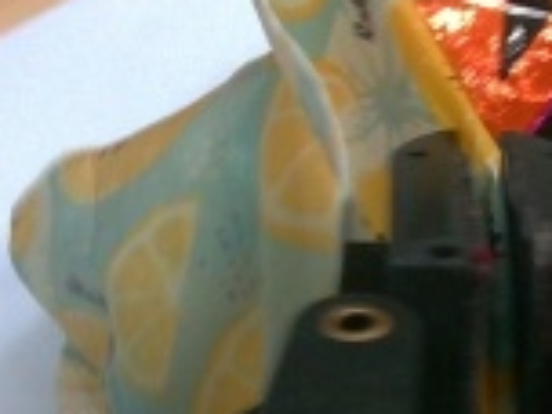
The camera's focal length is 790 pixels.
farther one between pixel x=118, y=45 and pixel x=30, y=165:
pixel x=118, y=45
camera proximity pixel x=157, y=56 vs pixel x=455, y=335:
pixel x=455, y=335
pixel x=59, y=70 or pixel x=16, y=310 in front:
pixel x=16, y=310
camera range to pixel x=361, y=299:
3.0 inches
